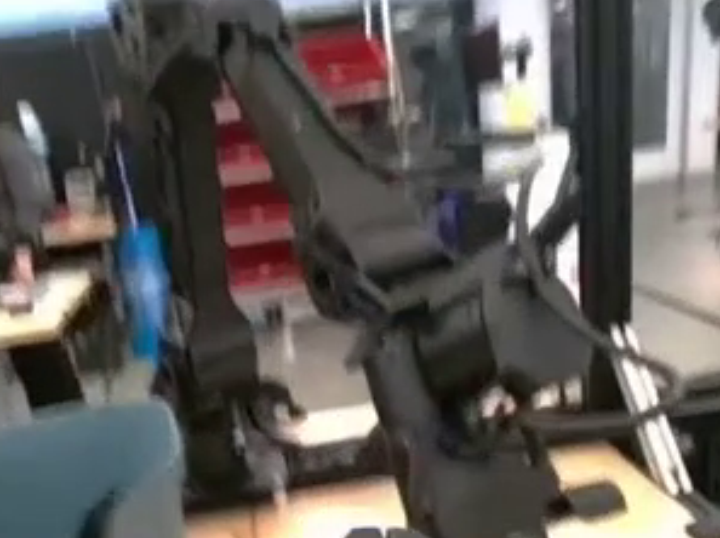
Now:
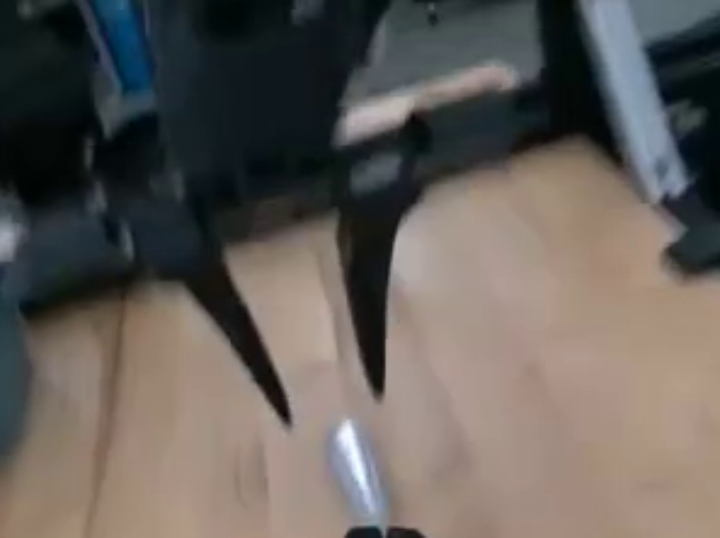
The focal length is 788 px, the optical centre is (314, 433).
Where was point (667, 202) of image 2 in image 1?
[683, 494]
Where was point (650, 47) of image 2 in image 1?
[656, 390]
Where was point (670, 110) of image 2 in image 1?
[672, 435]
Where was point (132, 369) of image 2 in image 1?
out of view
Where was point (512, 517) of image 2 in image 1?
out of view
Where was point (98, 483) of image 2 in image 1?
out of view
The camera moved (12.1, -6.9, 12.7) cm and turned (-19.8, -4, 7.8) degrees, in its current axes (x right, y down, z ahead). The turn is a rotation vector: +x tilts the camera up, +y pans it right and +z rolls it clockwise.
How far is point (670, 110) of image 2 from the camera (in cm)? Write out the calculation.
In image 1: (672, 435)
Lens distortion: small
With the camera's turn undone = (672, 435) rotated by (19.8, 4, -7.8) degrees = (748, 87)
Shift in x = 748 - 670 = 78 px
Pixels from centre = 748 - 314 = 434 px
Depth = (focal length * move right - pixels from centre * move ahead) / shift = (788 * 12.1 - 434 * 12.7) / 78 = (9534.8 - 5511.8) / 78 = 4023 / 78 = 51.6 cm
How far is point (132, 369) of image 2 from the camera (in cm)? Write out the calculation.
In image 1: out of view, so can't triangulate
Estimated depth ~ 47.4 cm
